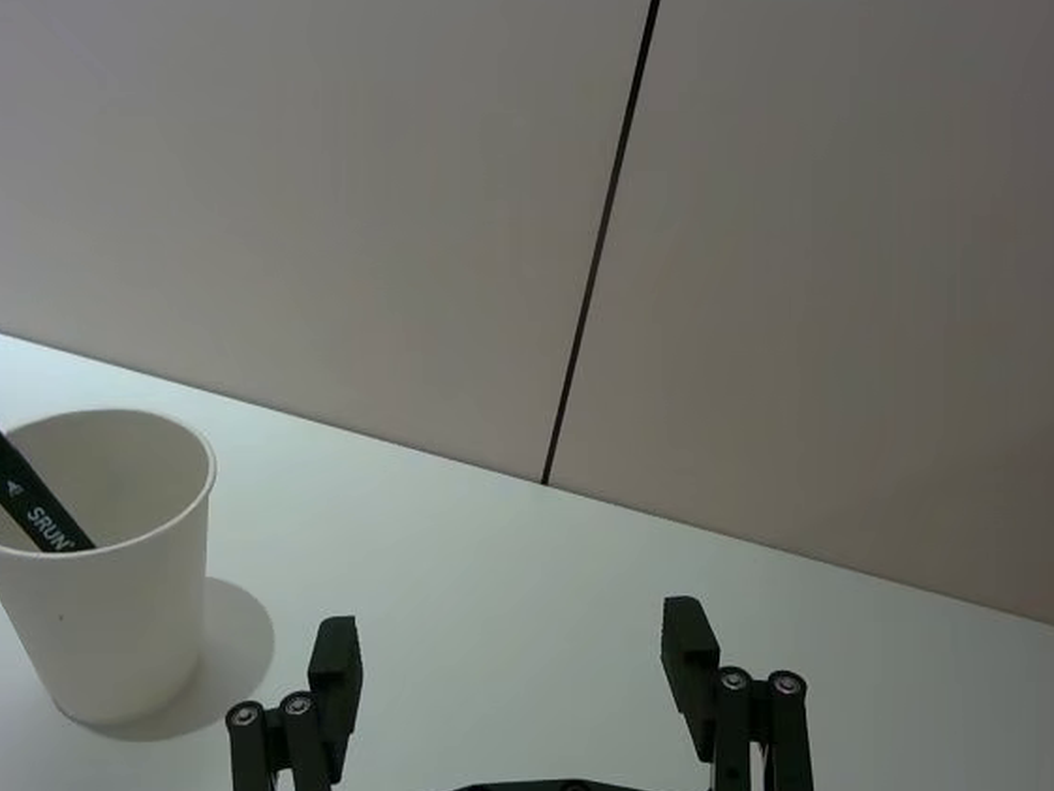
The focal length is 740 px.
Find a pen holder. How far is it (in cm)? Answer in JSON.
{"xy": [85, 564], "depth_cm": 24.4}
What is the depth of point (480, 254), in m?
0.424
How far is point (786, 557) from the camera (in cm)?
47.2
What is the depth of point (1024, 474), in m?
0.403
